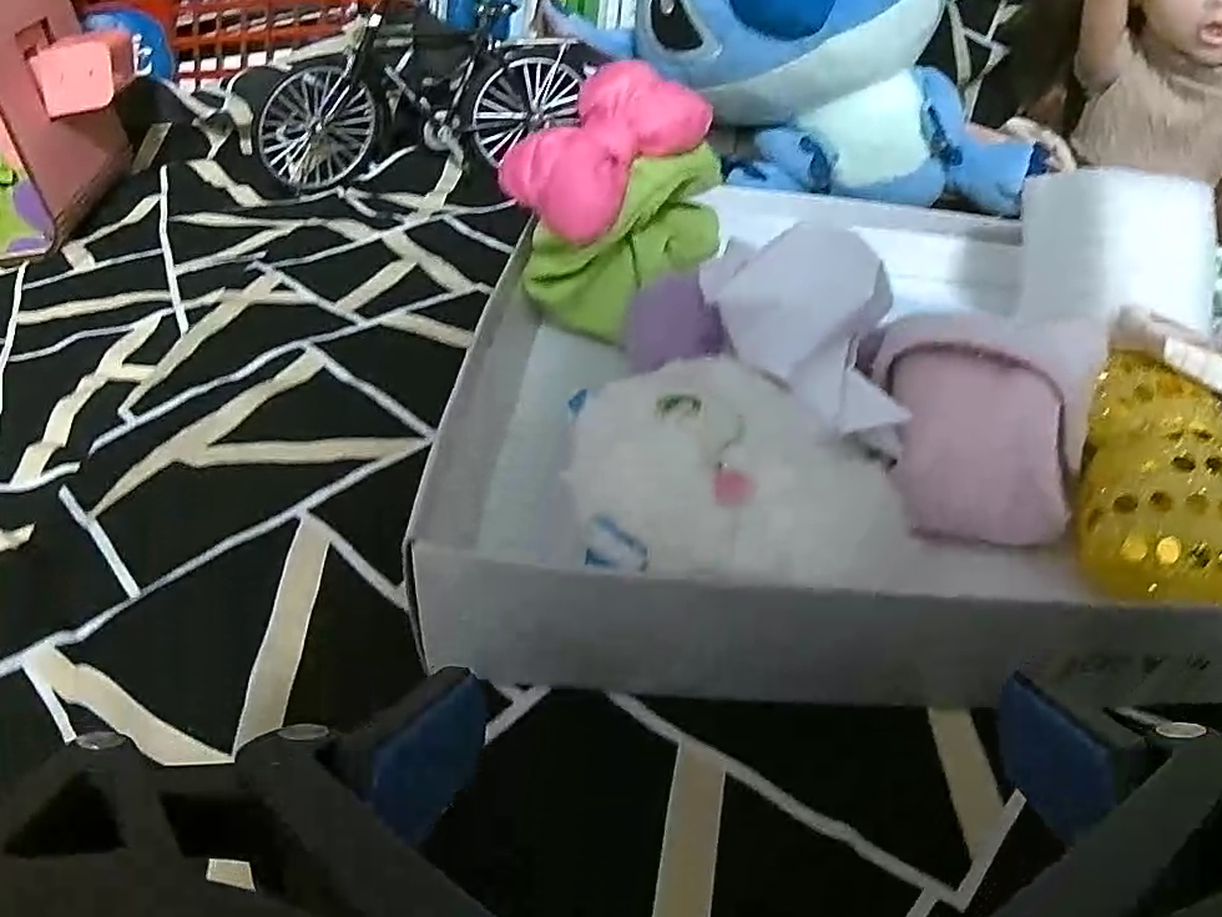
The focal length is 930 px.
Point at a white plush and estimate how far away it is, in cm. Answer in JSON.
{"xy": [705, 467], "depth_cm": 18.9}
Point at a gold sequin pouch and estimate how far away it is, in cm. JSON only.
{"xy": [1191, 504], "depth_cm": 21.8}
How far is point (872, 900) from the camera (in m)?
0.156
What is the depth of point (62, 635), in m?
0.170
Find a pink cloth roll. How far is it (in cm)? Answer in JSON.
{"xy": [985, 454], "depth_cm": 22.2}
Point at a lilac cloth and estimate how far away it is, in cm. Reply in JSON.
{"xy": [804, 292], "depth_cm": 21.8}
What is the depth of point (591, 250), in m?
0.272
